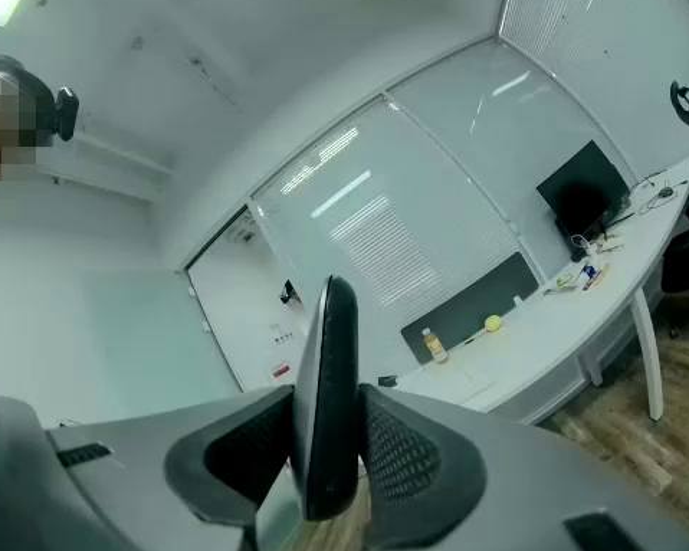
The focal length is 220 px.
Depth of the spot at pixel (320, 121) from the viewer? Use a full sentence.
As far as I can tell, the spot at pixel (320, 121) is 1.41 metres from the camera.
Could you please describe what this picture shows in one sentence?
A tilted wide-angle view of an office shows a gripper holding a dark, smooth object in front of a white desk with a monitor and other items, beside glass partitions with blinds.
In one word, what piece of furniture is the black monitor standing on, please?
Desk
Does the point seen at (324, 354) appear closer to the camera than the spot at pixel (183, 239) in this picture?
yes
